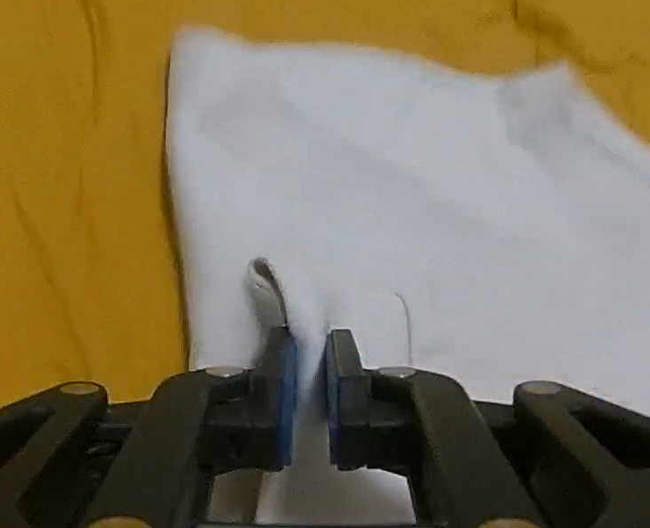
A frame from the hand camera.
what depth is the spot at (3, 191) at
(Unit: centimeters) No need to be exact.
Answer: The depth is 20 centimeters.
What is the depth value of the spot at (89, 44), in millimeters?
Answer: Maybe 239 millimeters.
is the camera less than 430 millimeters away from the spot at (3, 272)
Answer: Yes.
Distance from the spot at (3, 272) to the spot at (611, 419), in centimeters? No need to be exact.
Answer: It comes to 17 centimeters.
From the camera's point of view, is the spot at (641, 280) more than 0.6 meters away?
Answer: No.
